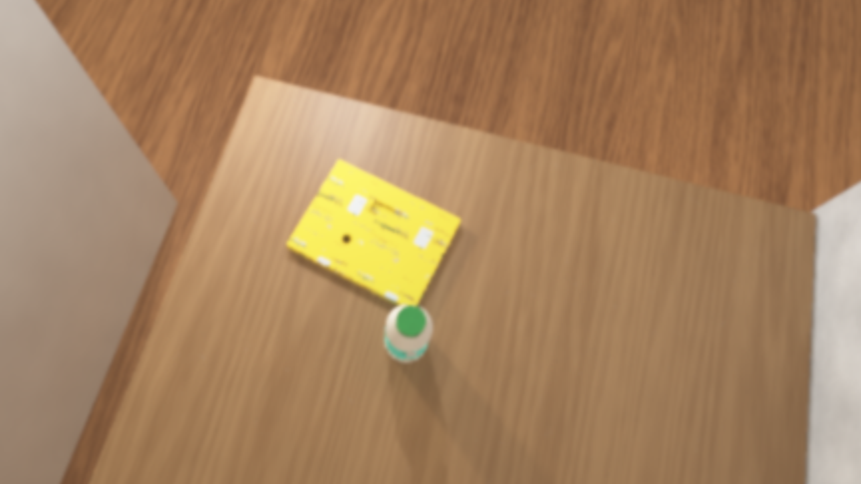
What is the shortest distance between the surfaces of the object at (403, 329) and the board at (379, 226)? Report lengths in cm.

0.9 cm

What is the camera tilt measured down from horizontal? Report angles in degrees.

70°

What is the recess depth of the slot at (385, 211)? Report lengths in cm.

0.6 cm

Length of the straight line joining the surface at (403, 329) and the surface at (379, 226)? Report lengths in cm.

17.0 cm

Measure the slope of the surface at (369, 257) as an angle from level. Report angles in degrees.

0°

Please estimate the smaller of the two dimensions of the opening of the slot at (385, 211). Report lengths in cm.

1.8 cm

